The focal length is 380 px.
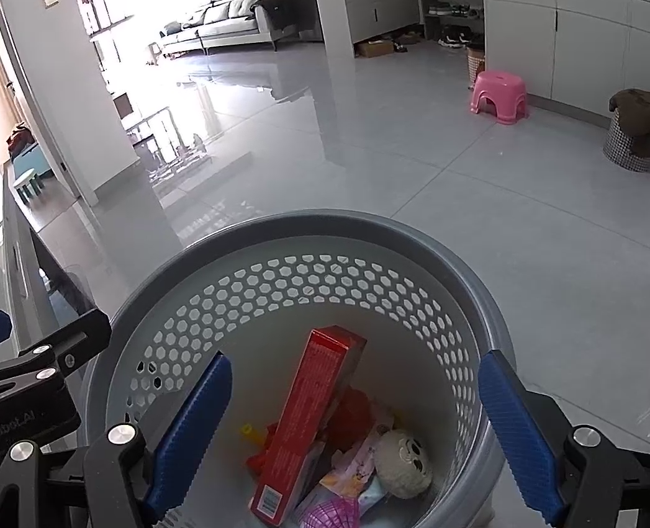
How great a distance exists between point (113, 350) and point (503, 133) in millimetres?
1925

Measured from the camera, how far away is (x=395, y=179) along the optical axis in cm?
154.7

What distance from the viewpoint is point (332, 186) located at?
161.1 cm

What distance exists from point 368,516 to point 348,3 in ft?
11.482

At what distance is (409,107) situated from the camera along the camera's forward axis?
2.063m

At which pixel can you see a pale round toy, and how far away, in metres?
(406,461), 0.297 metres

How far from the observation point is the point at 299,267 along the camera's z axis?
11.72 inches

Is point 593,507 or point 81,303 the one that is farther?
point 81,303

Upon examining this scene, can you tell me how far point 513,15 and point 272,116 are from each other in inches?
63.24

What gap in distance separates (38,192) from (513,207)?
3.503 m

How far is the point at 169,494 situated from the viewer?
66 mm

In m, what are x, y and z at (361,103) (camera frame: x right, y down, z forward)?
(0.211, -1.003, 2.222)

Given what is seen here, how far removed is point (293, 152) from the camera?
1.913 metres

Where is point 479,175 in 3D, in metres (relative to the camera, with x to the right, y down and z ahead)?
(0.637, -0.372, 1.460)

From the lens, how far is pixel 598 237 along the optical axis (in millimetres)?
1086

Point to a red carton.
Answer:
(306,427)

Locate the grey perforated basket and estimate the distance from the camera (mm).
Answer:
(291, 241), 285 mm

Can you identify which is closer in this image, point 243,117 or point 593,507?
point 593,507

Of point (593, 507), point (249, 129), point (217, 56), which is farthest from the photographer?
point (217, 56)

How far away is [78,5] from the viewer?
1.428 meters

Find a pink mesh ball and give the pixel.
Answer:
[331, 526]
